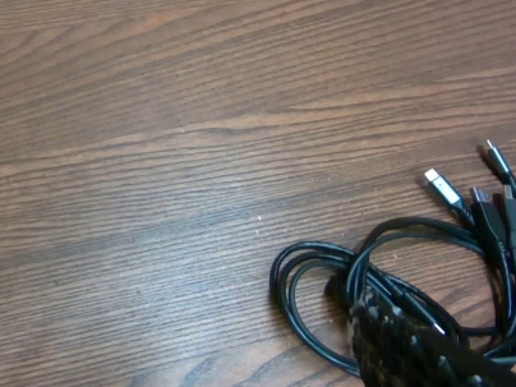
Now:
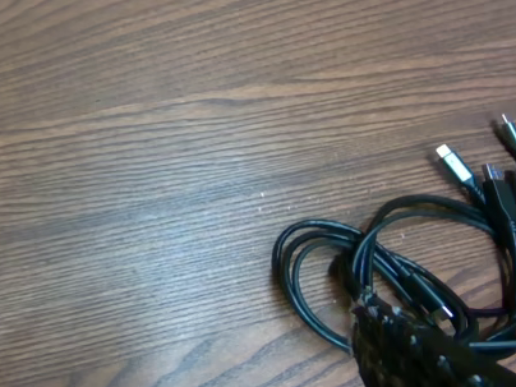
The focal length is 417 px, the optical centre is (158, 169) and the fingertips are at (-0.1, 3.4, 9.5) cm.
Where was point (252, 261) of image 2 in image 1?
[251, 281]
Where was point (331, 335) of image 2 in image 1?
[328, 353]
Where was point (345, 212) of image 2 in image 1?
[339, 234]
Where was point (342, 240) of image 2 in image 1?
[337, 261]
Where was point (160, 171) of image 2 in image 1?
[162, 197]
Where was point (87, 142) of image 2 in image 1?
[94, 169]
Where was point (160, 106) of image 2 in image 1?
[162, 135]
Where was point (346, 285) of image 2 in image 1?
[342, 304]
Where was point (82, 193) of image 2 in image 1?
[89, 218]
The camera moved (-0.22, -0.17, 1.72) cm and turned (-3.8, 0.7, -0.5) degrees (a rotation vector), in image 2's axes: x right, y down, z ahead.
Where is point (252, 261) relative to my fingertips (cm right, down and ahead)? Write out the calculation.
In image 1: (251, 281)
Lens distortion: small
Corrected for the turn = (251, 281) rotated by (3.8, -0.7, 0.5) degrees = (243, 252)
Shift in x = 243 - 252 = -9 px, too small to triangulate
Depth: about 26.6 cm
Right of the camera = (x - centre x) * depth / focal length = (252 - 158) * 26.6 / 417 = 6.0 cm
Down from the camera = (y - centre y) * depth / focal length = (261 - 169) * 26.6 / 417 = 5.9 cm
Offset = (right, down, depth) - fingertips = (6.0, 5.9, 26.6) - (-0.1, 3.4, 9.5) = (6.1, 2.5, 17.1) cm
If I closed now, would that point be between the fingertips? no
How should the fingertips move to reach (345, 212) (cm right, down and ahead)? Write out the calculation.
In image 1: (339, 234)
Lens distortion: small
Corrected for the turn = (339, 234) rotated by (3.8, -0.7, 0.5) degrees = (331, 207)
Shift in x = 331 - 345 = -14 px
Pixels from centre = 331 - 158 = 173 px
Depth = (focal length * move right - pixels from centre * move ahead) / shift = (417 * (-0.22) - 173 * 1.72) / (-14) = (-91.74 - 297.56) / (-14) = -389.3 / (-14) = 27.8 cm
Right of the camera = (x - centre x) * depth / focal length = (345 - 158) * 27.8 / 417 = 12.5 cm
Down from the camera = (y - centre y) * depth / focal length = (212 - 169) * 27.8 / 417 = 2.9 cm
Offset = (right, down, depth) - fingertips = (12.5, 2.9, 27.8) - (-0.1, 3.4, 9.5) = (12.6, -0.5, 18.3) cm
If I closed now, would that point be between the fingertips? no
